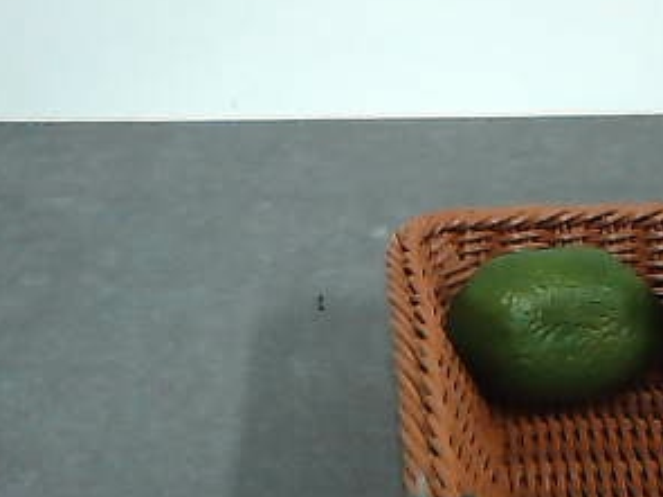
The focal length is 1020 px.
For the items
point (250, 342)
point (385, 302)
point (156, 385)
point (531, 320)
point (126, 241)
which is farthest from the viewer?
point (126, 241)

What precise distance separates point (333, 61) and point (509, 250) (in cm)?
36.1

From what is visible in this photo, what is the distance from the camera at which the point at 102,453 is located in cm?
38.3

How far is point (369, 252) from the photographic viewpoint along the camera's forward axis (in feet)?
1.760

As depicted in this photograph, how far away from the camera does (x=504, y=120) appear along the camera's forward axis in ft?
2.439

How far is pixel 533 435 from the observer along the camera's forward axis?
35.9 cm

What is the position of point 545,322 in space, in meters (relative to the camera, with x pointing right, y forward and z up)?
(0.074, 0.349, -0.026)

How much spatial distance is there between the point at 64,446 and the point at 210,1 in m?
0.415

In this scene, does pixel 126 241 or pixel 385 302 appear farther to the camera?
pixel 126 241

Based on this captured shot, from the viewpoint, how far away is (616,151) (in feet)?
2.197

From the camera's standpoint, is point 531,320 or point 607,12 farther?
point 607,12

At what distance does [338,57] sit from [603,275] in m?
0.414

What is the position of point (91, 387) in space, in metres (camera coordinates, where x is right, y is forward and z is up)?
(-0.096, 0.425, -0.057)

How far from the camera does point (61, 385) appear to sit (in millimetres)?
428

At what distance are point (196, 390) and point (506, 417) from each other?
0.129m

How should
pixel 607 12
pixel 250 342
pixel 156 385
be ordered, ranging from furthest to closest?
1. pixel 607 12
2. pixel 250 342
3. pixel 156 385

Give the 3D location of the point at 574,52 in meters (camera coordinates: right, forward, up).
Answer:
(0.176, 0.734, 0.143)

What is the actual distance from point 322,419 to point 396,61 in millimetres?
401

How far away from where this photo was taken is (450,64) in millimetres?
739

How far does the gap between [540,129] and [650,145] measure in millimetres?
81

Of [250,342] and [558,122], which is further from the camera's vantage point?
[558,122]

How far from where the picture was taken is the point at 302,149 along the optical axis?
69.3cm

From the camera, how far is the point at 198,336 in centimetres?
46.2
